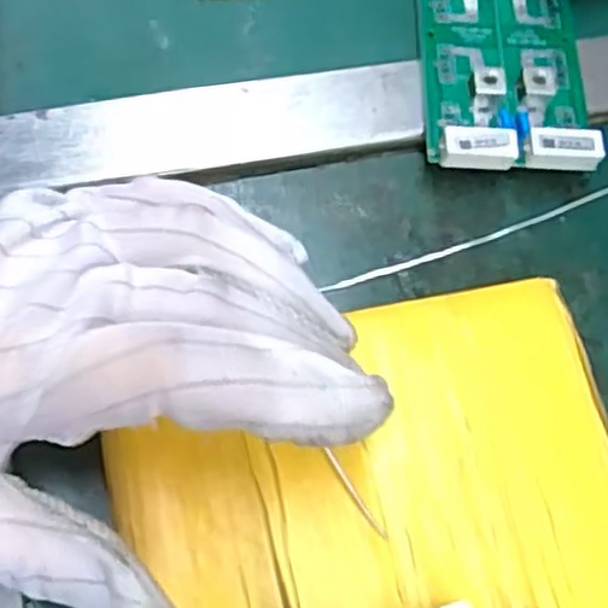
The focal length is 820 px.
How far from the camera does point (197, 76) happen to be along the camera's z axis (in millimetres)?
272

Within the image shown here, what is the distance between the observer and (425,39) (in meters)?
0.281

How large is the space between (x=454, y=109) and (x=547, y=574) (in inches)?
5.61

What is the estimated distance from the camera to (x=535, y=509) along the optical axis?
0.228 m

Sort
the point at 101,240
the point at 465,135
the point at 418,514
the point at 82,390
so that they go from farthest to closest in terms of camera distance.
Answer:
the point at 465,135 > the point at 418,514 > the point at 101,240 > the point at 82,390

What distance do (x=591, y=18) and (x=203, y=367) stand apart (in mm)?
208

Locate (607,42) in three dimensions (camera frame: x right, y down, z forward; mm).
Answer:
(106, -92, 291)

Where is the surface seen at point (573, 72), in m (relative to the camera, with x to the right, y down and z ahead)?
(0.091, -0.079, 0.283)

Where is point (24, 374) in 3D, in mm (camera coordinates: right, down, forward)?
(-59, 15, 169)

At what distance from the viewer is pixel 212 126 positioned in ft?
0.876

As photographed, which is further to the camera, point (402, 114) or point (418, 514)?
point (402, 114)

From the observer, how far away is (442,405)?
0.235 m

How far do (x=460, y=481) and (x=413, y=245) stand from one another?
7.8 centimetres

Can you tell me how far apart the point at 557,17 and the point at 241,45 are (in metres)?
0.113

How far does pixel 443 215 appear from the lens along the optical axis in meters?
0.271

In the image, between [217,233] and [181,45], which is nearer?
[217,233]

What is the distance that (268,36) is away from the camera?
281 mm

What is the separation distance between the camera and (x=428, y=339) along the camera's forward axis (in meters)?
0.244

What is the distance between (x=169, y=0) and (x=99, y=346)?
6.36 inches

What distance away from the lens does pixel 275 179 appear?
0.879 feet

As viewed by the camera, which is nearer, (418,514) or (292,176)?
(418,514)

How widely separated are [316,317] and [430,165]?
9.0cm

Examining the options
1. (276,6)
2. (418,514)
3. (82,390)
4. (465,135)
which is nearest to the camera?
(82,390)
